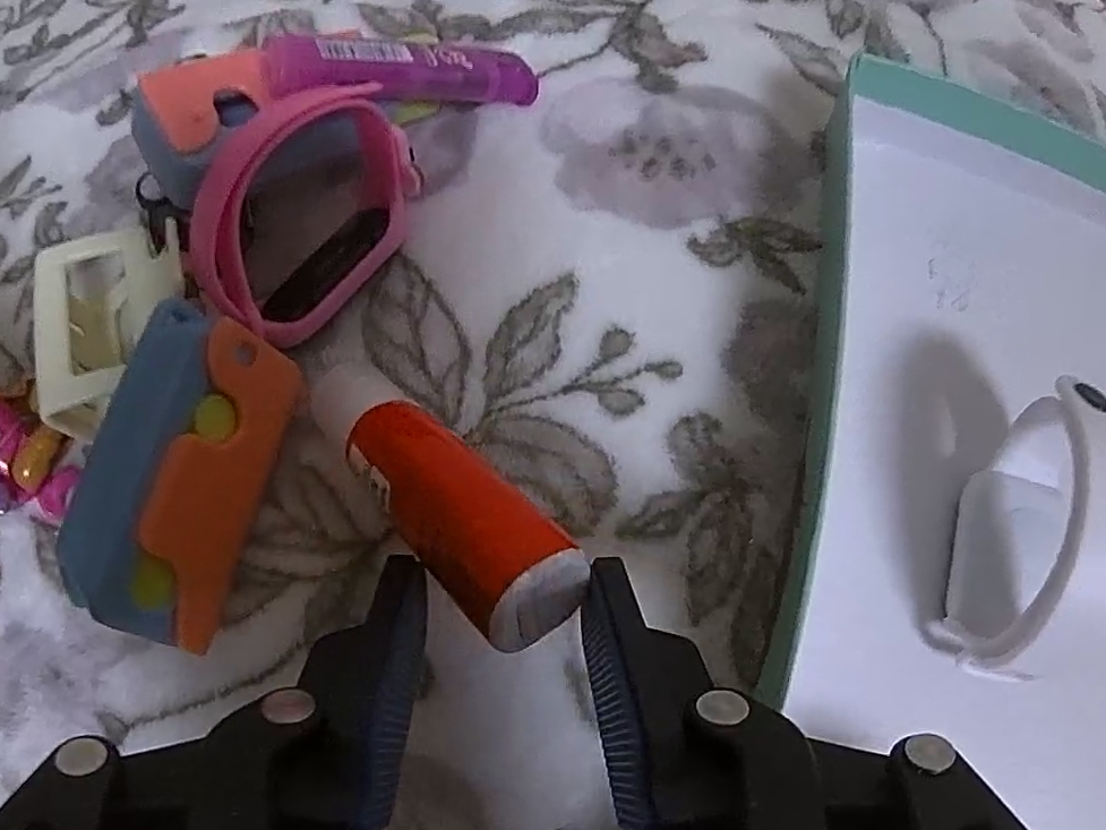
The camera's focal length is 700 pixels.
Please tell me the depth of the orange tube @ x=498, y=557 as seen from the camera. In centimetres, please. 10.8
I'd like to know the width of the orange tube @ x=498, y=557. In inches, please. 0.8
